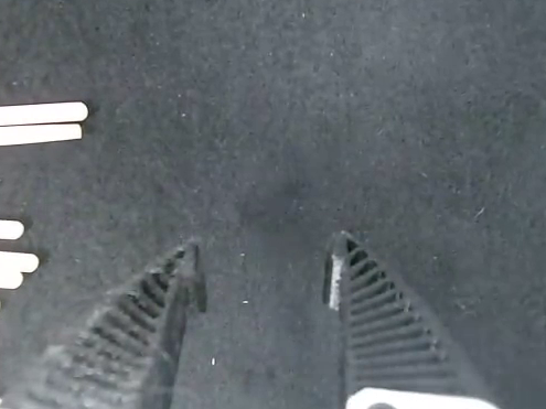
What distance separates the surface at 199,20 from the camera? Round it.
16 centimeters
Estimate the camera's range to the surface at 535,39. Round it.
17 centimeters
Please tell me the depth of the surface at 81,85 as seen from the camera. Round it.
16 centimeters
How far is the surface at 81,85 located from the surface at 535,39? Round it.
15 centimeters
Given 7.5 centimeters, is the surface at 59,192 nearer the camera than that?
No
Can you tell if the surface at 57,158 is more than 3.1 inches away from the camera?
Yes
